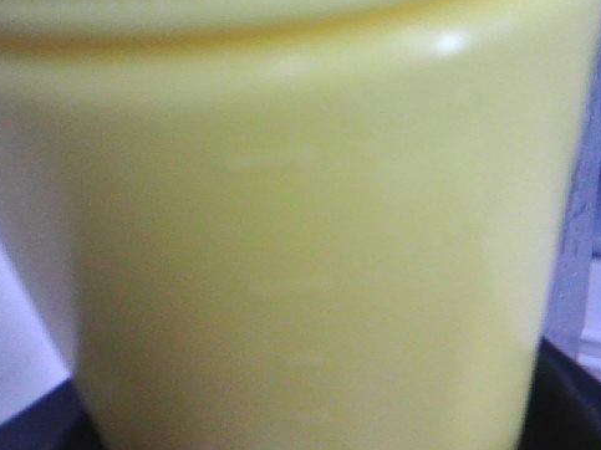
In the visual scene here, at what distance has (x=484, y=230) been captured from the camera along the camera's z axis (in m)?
0.060

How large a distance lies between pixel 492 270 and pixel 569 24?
26 mm

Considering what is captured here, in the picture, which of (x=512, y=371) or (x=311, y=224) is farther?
(x=512, y=371)

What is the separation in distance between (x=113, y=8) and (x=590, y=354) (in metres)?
1.076

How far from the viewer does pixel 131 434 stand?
0.236ft

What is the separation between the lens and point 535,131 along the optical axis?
2.38 inches

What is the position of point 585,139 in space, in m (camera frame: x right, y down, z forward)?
(0.357, -0.107, 0.754)

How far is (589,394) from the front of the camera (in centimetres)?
7.5

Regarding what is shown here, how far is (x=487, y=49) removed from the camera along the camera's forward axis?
0.175ft

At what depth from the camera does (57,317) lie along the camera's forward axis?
0.223ft

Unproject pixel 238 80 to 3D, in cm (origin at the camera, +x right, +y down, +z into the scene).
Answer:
(-0.5, -1.2, 4.9)

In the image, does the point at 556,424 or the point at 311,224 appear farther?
the point at 556,424

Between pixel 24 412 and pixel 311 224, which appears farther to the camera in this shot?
pixel 24 412

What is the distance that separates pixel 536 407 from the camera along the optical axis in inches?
3.20

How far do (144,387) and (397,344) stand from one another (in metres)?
0.027

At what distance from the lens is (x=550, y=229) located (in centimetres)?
7.1

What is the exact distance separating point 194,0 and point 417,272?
0.031 metres

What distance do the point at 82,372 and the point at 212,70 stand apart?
40 mm

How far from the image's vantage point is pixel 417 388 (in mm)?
63

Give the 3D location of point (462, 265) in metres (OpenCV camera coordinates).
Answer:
(0.016, 0.004, 0.060)
